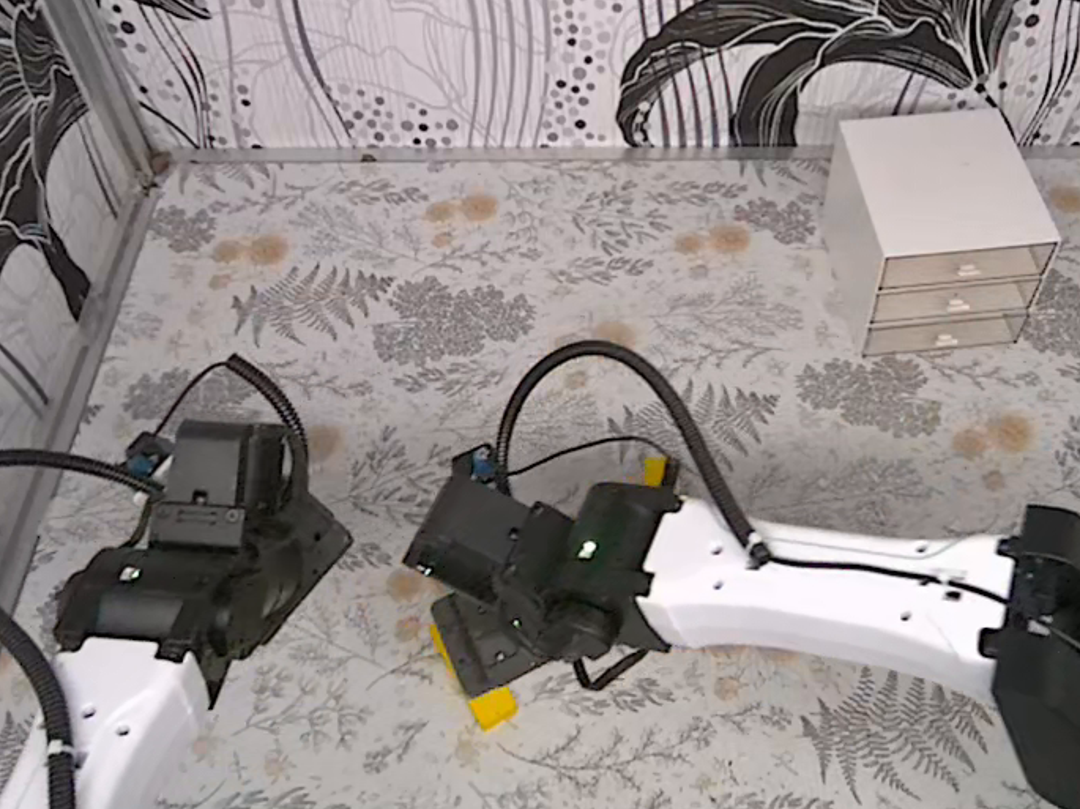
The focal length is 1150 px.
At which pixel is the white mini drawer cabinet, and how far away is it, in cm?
(942, 235), 97.8 cm
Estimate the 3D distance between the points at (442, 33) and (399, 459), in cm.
42.9
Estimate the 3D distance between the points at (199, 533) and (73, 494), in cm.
45.1
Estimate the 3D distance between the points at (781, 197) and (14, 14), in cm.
74.7
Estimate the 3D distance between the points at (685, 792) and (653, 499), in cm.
34.0
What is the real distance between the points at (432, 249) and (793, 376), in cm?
38.1
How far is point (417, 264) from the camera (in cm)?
115.0
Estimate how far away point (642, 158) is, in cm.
126.9
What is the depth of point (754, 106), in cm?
123.8
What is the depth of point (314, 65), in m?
1.184
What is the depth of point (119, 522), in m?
0.969
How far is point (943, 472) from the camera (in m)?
0.998
